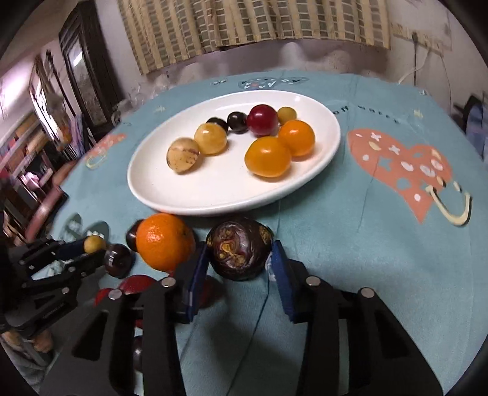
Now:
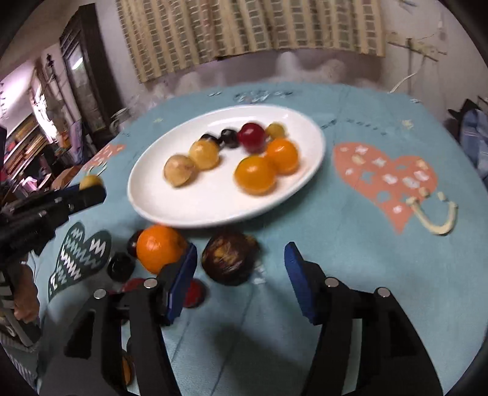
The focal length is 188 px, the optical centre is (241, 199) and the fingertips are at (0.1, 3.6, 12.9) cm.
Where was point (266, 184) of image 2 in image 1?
[281, 167]
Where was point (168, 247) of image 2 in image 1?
[172, 238]
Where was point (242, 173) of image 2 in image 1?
[254, 155]
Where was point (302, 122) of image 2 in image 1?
[315, 106]
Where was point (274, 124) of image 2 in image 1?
[285, 107]
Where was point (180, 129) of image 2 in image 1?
[184, 114]
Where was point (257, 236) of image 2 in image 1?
[271, 224]
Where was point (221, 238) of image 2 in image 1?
[230, 227]
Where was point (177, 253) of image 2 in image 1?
[182, 245]
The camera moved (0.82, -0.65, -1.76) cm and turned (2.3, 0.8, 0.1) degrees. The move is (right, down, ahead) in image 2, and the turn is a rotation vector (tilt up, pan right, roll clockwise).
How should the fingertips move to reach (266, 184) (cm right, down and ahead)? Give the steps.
Same point in image 1: (281, 167)
Lens distortion: small
Corrected for the turn = (281, 167) rotated by (-2.3, -0.8, -0.1) degrees = (278, 175)
Parallax in x = 278 - 266 = 12 px
Pixels from centre = 278 - 241 = 37 px
Depth = (focal length * move right - pixels from centre * move ahead) / parallax = (188 * 0.82 - 37 * (-1.76)) / 12 = (154.16 - (-65.12)) / 12 = 219.28 / 12 = 18.3 cm
Right of the camera = (x - centre x) * depth / focal length = (266 - 241) * 18.3 / 188 = 2.4 cm
Down from the camera = (y - centre y) * depth / focal length = (184 - 199) * 18.3 / 188 = -1.5 cm
Offset = (right, down, depth) - fingertips = (2.4, -1.5, 18.3) - (0.1, 3.6, 12.9) = (2.3, -5.1, 5.4) cm
Between the fingers? no
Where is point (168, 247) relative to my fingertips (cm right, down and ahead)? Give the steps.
Same point in image 1: (172, 238)
Lens distortion: small
Corrected for the turn = (172, 238) rotated by (-2.3, -0.8, -0.1) degrees = (168, 246)
Parallax in y = 246 - 247 = -1 px, too small to triangulate
Estimated depth ~ 13.2 cm
Right of the camera ~ -5.6 cm
Down from the camera ~ 3.7 cm
Offset = (right, down, depth) - fingertips = (-5.6, 3.7, 13.2) - (0.1, 3.6, 12.9) = (-5.7, 0.1, 0.3) cm
Between the fingers? no
